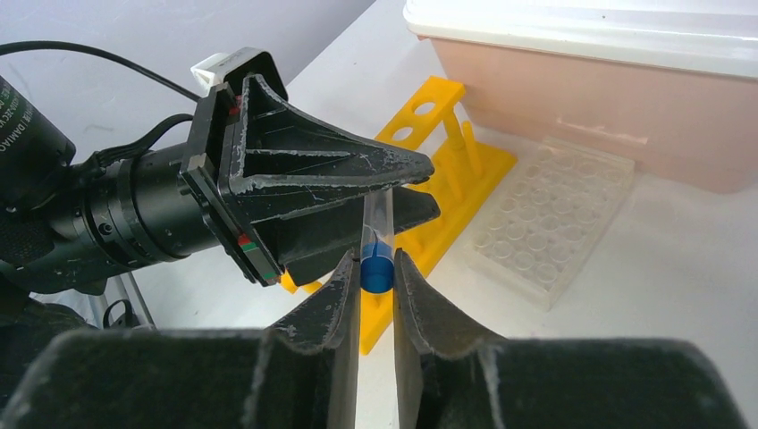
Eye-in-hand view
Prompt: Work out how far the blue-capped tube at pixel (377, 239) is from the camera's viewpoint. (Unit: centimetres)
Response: Roughly 14.5 cm.

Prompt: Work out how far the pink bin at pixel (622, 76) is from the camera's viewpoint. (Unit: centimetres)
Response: Roughly 24.4 cm.

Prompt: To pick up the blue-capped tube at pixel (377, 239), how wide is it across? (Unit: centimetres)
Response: Roughly 1.2 cm.

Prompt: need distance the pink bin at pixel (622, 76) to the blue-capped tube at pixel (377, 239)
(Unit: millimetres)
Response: Roughly 209 mm.

